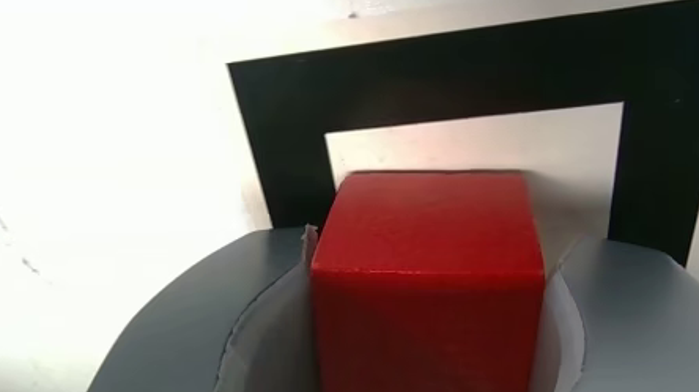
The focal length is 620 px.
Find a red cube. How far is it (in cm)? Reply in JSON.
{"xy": [425, 262], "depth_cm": 10.6}
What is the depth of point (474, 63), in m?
0.122
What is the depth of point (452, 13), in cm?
11.7
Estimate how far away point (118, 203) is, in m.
0.159
